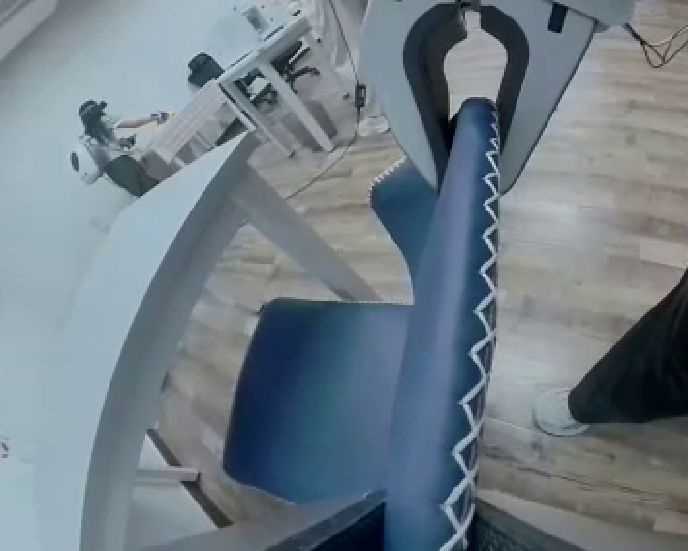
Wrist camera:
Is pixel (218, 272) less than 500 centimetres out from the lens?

Yep.

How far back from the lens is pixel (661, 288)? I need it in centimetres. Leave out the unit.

54.7

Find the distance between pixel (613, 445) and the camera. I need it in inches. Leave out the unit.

17.3

